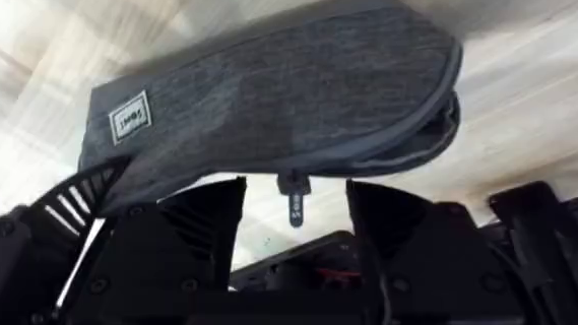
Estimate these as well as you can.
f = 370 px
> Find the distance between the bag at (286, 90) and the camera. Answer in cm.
17.5 cm
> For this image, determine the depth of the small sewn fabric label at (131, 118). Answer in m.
0.227 m
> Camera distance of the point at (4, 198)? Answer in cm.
39.9 cm
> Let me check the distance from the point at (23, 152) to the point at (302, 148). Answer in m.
0.288 m
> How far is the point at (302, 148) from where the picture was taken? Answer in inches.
7.3 in
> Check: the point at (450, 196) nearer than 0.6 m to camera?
yes
